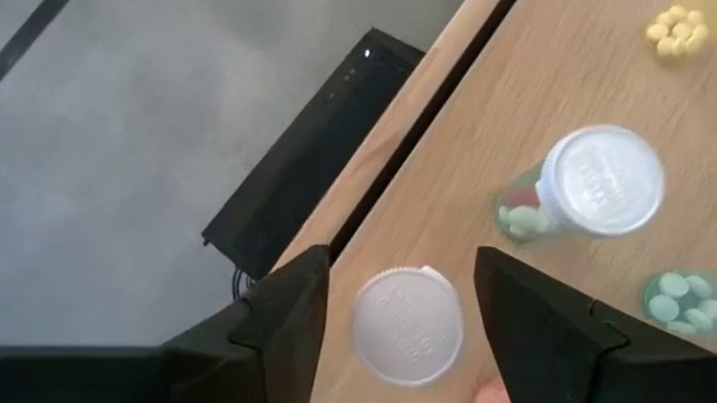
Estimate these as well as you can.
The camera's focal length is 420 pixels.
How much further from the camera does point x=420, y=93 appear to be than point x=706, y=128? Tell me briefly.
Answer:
By about 0.164 m.
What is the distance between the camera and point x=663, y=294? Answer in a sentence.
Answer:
It's about 0.139 m away.
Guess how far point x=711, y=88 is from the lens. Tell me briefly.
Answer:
0.148 m from the camera.
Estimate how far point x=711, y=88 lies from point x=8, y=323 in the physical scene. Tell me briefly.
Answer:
About 1.510 m, straight-line.
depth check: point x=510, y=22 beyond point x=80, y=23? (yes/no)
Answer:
No
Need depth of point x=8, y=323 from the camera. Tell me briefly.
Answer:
1.146 m, roughly.
